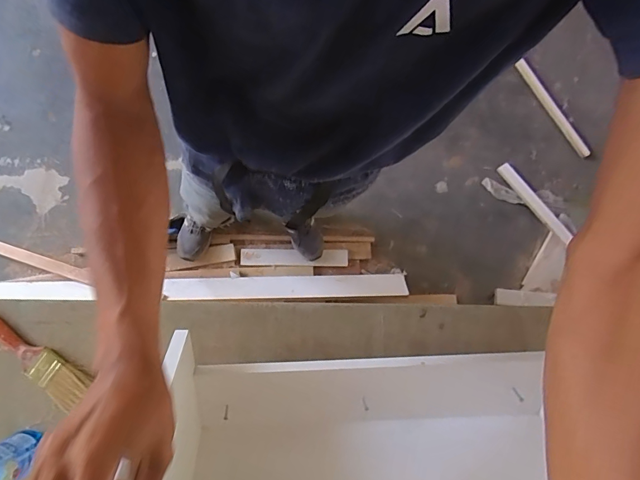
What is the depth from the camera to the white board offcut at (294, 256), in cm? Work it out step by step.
Edge pixels: (240, 257), (348, 258)
Physical span across the view ≈ 38.6 cm
Span in pixels = √((348 - 240)² + (258 - 257)²) = 108 px
Focal length ≈ 400 px
Depth = focal length × physical span / span in pixels = 400 × 38.6 / 108 = 143.0 cm
